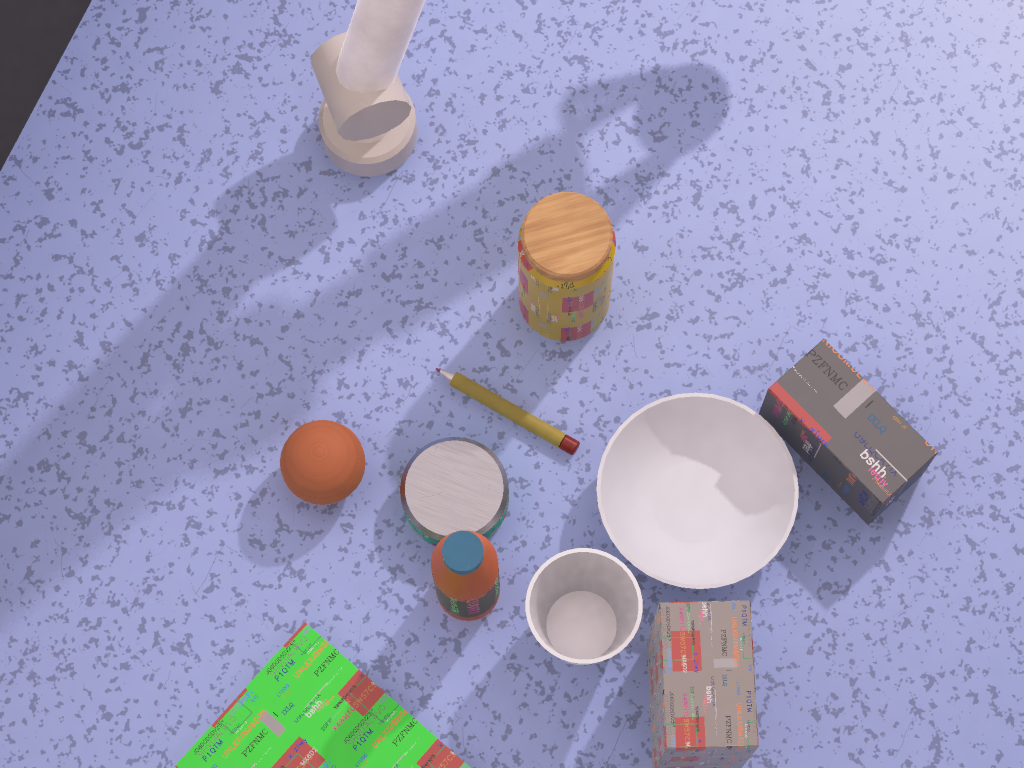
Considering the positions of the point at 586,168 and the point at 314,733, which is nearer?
the point at 314,733

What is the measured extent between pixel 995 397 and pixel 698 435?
24.3 cm

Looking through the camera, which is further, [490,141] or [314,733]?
[490,141]

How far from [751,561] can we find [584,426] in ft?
0.577

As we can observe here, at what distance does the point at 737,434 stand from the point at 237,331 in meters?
0.413

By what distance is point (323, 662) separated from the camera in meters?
1.652

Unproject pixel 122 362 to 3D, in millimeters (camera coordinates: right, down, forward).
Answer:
(-316, -17, 1739)

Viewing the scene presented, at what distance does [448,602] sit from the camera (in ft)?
5.324

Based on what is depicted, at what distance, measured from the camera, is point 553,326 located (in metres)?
1.702

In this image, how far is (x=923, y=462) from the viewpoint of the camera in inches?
64.34

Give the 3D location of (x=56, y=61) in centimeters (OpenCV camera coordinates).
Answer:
(-38.5, -27.2, 181.1)

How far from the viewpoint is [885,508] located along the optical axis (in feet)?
5.537

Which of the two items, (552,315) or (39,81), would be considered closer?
(552,315)

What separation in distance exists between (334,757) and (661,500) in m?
0.325

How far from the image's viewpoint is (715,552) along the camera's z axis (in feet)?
5.521

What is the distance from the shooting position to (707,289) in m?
1.753

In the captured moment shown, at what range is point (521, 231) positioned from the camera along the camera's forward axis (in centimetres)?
162.4

